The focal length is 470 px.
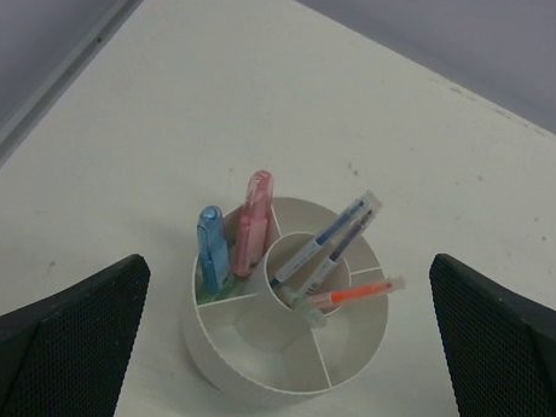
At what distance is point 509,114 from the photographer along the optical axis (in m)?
0.676

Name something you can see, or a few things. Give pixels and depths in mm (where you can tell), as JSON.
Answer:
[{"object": "pink marker", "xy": [255, 221], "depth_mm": 352}, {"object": "blue marker", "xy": [212, 250], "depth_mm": 324}, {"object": "orange pen", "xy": [359, 294], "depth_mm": 296}, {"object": "round white container", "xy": [227, 354]}]

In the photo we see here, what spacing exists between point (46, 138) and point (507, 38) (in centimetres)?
58.8

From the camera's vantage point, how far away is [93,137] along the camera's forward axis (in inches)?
18.01

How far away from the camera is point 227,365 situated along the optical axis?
30.2cm

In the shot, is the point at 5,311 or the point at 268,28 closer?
the point at 5,311

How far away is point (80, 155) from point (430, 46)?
505mm

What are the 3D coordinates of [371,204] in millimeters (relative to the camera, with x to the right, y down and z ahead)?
(61, -2, 302)

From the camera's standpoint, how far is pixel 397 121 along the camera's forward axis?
1.948 feet

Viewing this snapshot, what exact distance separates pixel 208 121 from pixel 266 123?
6.5 cm

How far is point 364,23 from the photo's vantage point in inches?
26.64

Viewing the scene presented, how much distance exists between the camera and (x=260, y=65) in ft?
1.871

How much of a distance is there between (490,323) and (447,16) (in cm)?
63.3

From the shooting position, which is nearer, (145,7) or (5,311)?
(5,311)

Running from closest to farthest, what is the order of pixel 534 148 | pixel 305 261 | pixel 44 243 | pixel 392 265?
pixel 305 261 < pixel 44 243 < pixel 392 265 < pixel 534 148

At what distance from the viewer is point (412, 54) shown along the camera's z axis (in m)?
0.680

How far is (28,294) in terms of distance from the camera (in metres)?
0.374

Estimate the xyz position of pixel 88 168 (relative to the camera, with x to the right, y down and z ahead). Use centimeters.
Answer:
(-17.2, -3.6, 44.0)
